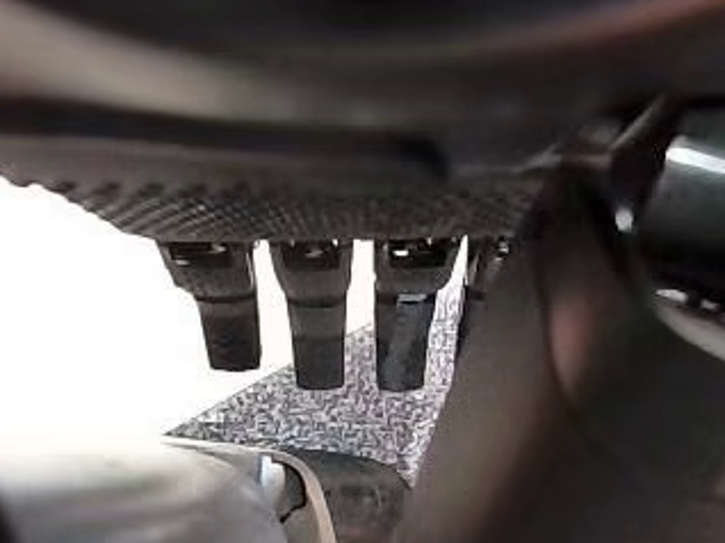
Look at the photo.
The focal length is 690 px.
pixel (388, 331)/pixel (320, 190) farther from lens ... Pixel (388, 331)
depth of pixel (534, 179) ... 6.8 cm
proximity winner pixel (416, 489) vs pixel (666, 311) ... Pixel (666, 311)
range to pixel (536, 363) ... 6.1 cm
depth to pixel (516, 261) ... 6.8 cm
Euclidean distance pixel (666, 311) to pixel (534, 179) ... 1.9 cm
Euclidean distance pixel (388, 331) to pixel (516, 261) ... 9.8 cm
